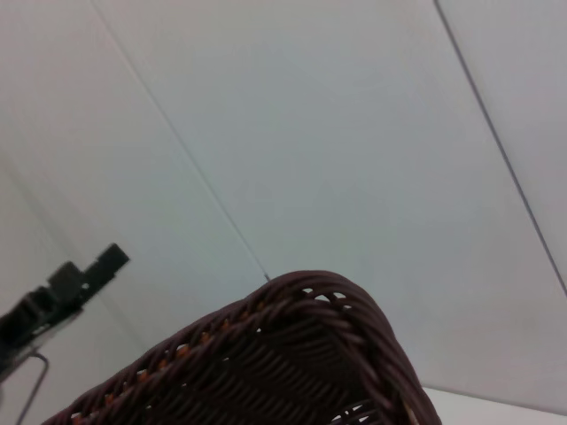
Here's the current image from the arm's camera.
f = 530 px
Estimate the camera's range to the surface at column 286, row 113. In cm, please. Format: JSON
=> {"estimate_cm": 49.3}
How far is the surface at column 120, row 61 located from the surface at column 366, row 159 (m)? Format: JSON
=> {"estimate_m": 0.324}
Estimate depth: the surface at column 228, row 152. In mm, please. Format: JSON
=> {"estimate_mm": 582}
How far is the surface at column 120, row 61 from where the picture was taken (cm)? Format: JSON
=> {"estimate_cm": 61.5}
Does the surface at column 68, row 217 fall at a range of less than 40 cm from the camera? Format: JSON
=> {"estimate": false}
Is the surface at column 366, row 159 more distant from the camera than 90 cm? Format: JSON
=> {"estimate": false}
